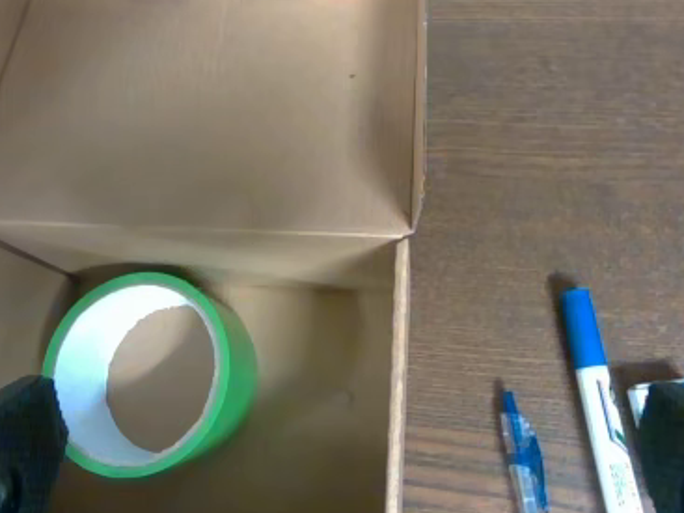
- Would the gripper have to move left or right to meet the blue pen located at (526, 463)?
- right
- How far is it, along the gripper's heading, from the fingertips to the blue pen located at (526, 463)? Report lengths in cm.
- 13.2 cm
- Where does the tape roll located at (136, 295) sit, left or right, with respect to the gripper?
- left
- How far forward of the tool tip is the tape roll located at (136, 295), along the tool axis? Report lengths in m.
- 0.181 m
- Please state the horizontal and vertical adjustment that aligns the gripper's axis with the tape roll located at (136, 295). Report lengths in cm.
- 11.0 cm left / 10.6 cm down
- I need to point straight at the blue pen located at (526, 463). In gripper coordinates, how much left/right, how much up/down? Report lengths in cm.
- 8.1 cm right / 16.6 cm down
